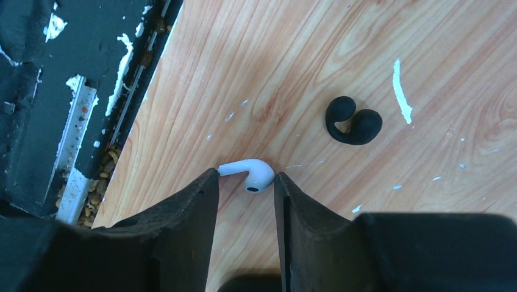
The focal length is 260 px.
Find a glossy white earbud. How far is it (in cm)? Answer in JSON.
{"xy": [255, 173], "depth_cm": 14.6}
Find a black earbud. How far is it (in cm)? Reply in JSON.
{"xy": [353, 121], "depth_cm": 12.8}
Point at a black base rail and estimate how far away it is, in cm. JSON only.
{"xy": [53, 100], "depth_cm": 14.0}
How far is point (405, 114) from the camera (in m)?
0.13
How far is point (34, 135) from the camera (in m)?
0.15
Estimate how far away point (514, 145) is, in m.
0.14
